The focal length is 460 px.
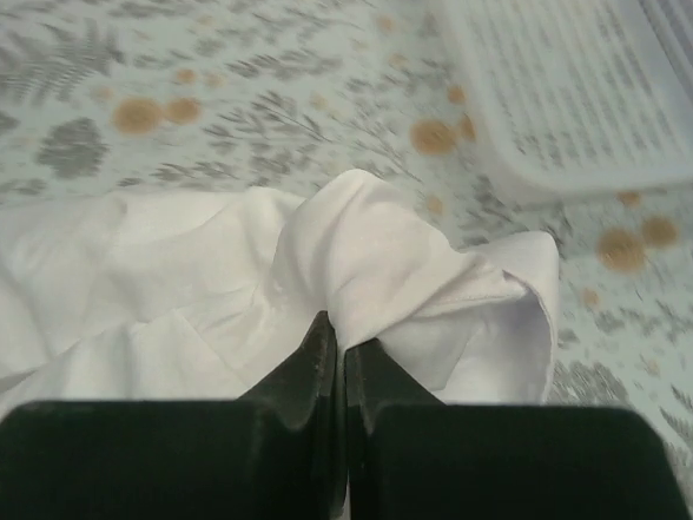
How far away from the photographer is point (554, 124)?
414 mm

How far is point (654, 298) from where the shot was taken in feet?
1.188

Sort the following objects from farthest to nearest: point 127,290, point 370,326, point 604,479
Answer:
point 127,290 → point 370,326 → point 604,479

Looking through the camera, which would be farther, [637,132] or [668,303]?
[637,132]

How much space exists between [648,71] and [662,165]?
10.3 centimetres

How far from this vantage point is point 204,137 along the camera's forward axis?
40.1 centimetres

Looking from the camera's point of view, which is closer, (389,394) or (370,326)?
(389,394)

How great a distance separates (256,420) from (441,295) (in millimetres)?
104

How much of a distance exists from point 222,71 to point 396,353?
0.380 meters

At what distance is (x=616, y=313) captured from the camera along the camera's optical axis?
1.172 feet

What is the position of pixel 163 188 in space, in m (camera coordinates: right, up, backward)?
(-0.152, 0.059, -0.382)

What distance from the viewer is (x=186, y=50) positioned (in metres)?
0.435

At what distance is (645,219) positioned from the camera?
15.24 inches

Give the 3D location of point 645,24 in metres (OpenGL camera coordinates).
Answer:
(0.295, 0.233, -0.453)

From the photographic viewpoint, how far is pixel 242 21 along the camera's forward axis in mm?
450

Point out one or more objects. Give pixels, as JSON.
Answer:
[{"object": "white shirt", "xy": [358, 258]}]

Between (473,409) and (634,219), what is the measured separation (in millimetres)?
427

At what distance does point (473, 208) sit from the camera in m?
0.385
